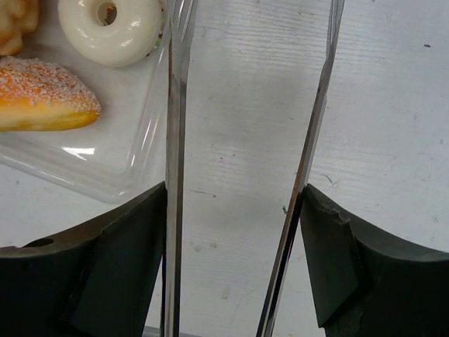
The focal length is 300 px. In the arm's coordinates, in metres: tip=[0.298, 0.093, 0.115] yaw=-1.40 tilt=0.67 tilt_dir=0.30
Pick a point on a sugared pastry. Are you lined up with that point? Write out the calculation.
Sugared pastry: at (43, 103)
Spot straight below the gripper: (253, 147)
Offset right in the image: about -0.138 m
Offset up in the image: about 0.037 m
Image right, in the arm's axes = (cos(yaw), sin(yaw)) = (cos(-1.40), sin(-1.40)) = (0.170, -0.985)
Image up, in the arm's axes = (-sin(yaw), cos(yaw)) = (0.985, 0.170)
Move = offset right * image right + offset up * image up = -0.138 * (0.170, -0.985) + 0.037 * (0.985, 0.170) = (0.013, 0.142) m
Goal = tip + move = (0.298, 0.093) + (0.013, 0.142) = (0.311, 0.235) m
Length of the move = sqrt(0.013^2 + 0.142^2) = 0.143 m
Lined up (within 0.02 m)? 0.143 >= 0.02, so no
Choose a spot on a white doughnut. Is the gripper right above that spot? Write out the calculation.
White doughnut: at (108, 13)
Spot straight below the gripper: (253, 147)
Offset right in the image: about -0.100 m
Offset up in the image: about 0.098 m
Image right, in the arm's axes = (cos(yaw), sin(yaw)) = (cos(-1.40), sin(-1.40)) = (0.170, -0.985)
Image up, in the arm's axes = (-sin(yaw), cos(yaw)) = (0.985, 0.170)
Move = offset right * image right + offset up * image up = -0.100 * (0.170, -0.985) + 0.098 * (0.985, 0.170) = (0.080, 0.115) m
Goal = tip + move = (0.298, 0.093) + (0.080, 0.115) = (0.378, 0.208) m
Length of the move = sqrt(0.080^2 + 0.115^2) = 0.140 m
Lined up (within 0.02 m)? 0.140 >= 0.02, so no
